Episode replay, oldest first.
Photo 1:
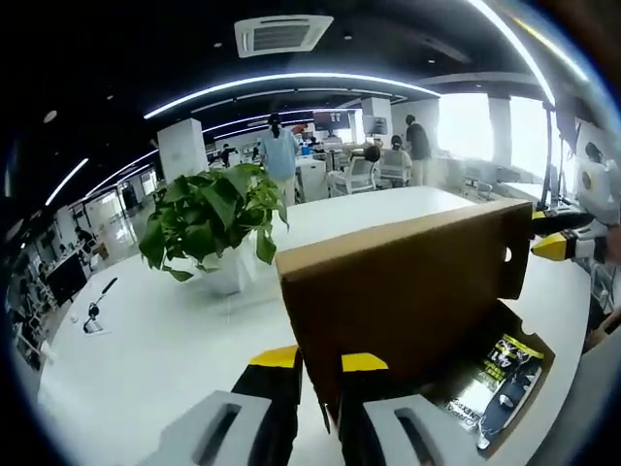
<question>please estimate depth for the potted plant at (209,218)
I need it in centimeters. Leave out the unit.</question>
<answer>32.1</answer>
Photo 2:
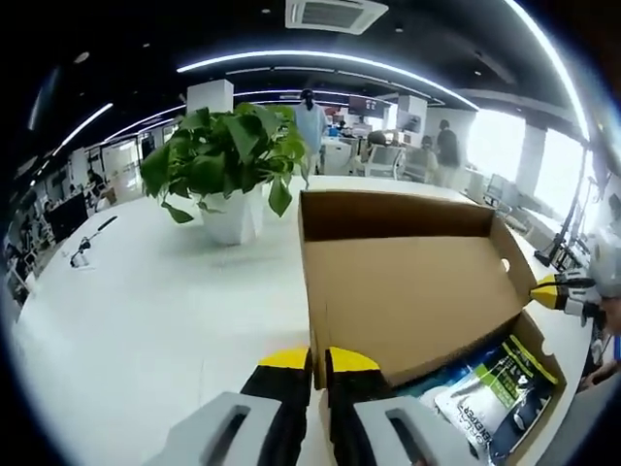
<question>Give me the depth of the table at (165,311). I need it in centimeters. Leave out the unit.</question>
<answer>25.7</answer>
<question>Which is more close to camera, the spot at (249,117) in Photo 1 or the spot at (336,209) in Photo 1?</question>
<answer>spot at (336,209) in Photo 1</answer>
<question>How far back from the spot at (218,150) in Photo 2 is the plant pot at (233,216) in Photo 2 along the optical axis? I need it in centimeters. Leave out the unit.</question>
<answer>11.2</answer>
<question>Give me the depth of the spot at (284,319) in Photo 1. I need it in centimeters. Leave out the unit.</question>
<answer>38.0</answer>
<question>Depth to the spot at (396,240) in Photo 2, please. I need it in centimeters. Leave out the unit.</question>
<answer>21.5</answer>
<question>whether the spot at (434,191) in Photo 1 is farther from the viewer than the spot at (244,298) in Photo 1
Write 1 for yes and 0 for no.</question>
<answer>1</answer>
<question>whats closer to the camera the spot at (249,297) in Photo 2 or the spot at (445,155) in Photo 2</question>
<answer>spot at (249,297) in Photo 2</answer>
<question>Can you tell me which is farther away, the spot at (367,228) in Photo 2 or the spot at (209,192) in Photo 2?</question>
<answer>spot at (209,192) in Photo 2</answer>
